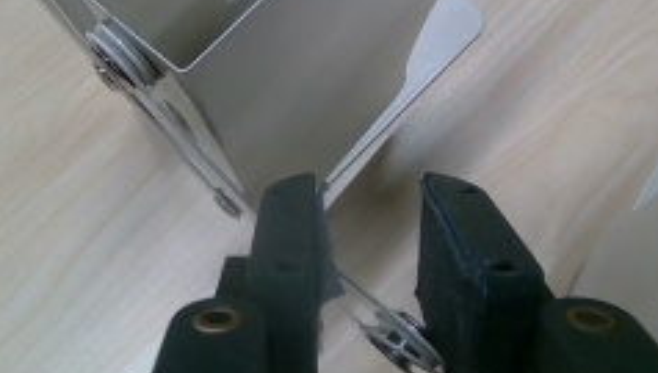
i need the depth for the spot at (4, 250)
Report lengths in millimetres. 240mm.
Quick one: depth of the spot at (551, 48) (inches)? 10.3in.
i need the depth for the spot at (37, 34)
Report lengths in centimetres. 26.6cm.
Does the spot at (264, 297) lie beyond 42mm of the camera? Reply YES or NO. YES.
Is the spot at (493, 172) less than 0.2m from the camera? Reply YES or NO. NO.
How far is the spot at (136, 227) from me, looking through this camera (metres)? 0.242m.
